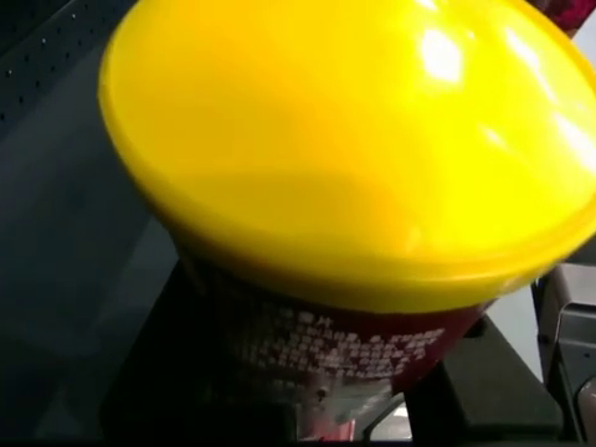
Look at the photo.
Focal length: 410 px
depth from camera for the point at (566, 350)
Looks like 42.6 centimeters.
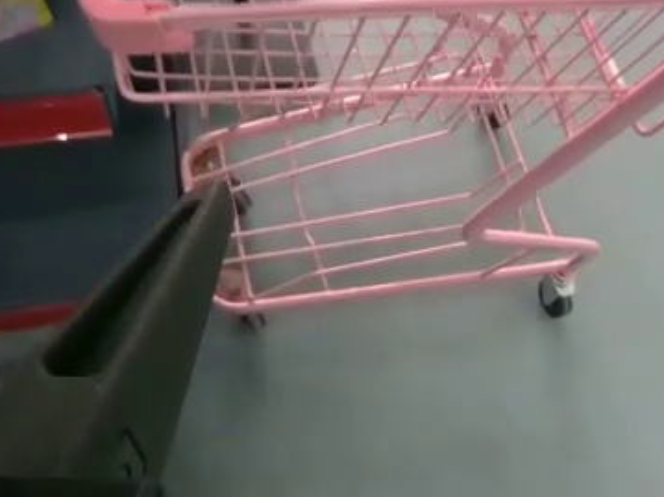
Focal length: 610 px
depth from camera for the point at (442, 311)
Looks like 101.7 centimeters.
